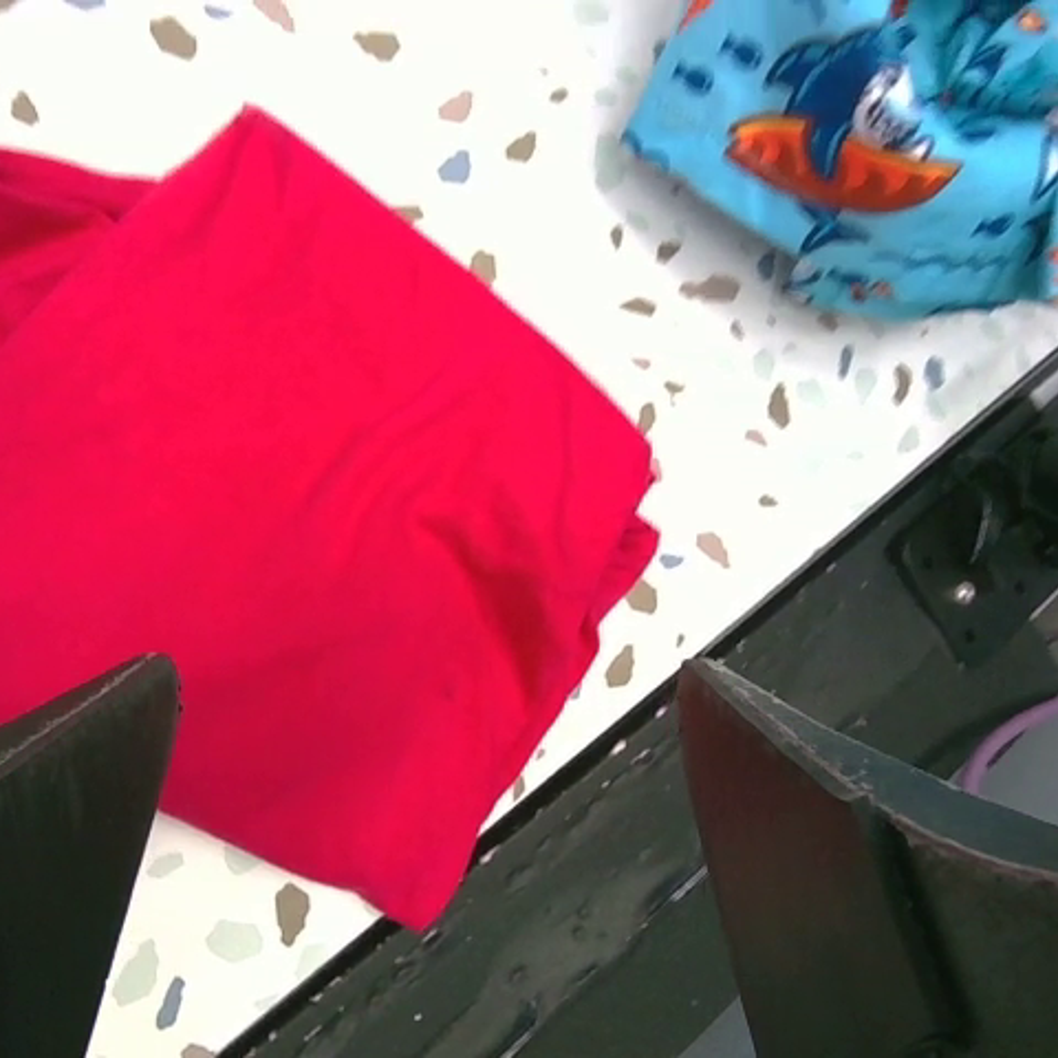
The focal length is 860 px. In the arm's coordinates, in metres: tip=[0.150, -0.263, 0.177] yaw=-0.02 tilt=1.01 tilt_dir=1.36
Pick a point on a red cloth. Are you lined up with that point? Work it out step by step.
Red cloth: at (201, 417)
Where the gripper would land if lowered vertically: (309, 668)
Gap right in the picture ≈ -0.039 m
Gap up in the picture ≈ 0.083 m
Picture right, in the arm's axes = (cos(yaw), sin(yaw)) = (cos(-0.02), sin(-0.02)) = (1.000, -0.020)
Picture up, in the arm's axes = (-sin(yaw), cos(yaw)) = (0.020, 1.000)
Move = gap right × picture right + gap up × picture up = -0.039 × (1.000, -0.020) + 0.083 × (0.020, 1.000) = (-0.037, 0.084) m
New position = tip + move = (0.150, -0.263) + (-0.037, 0.084) = (0.113, -0.179) m
Distance to move = √((-0.037)² + 0.084²) = 0.092 m
Lined up (within 0.02 m)? 0.092 ≥ 0.02, so no
